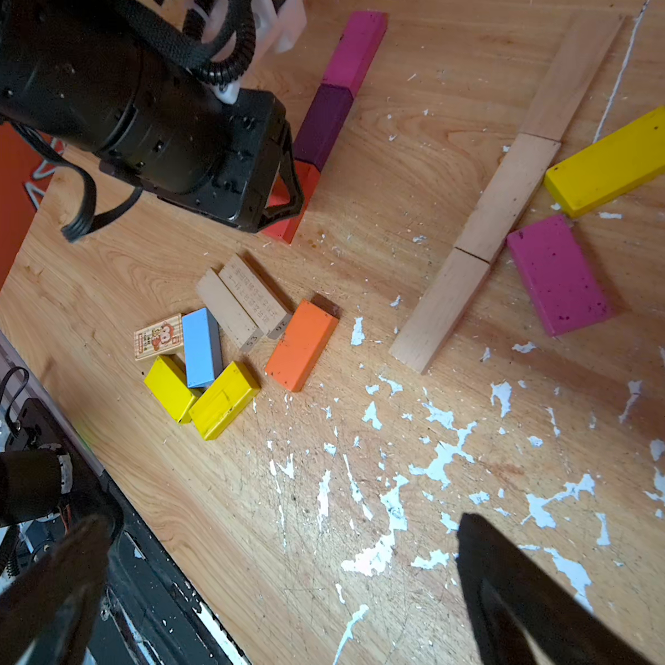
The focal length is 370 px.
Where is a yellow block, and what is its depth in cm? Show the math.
Location: (620, 162)
Edge pixels: (606, 136), (635, 188)
Size in pixels = √((635 − 606)² + (188 − 136)²) = 60 px
Physical size ≈ 3.2 cm
Distance = focal length × physical size ÷ size in pixels = 370 × 3.2 ÷ 60 = 19.7 cm
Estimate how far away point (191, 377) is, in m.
0.316
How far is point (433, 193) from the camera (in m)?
0.262
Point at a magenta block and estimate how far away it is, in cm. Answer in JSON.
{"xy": [558, 275], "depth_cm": 20.9}
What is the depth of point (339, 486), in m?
0.258
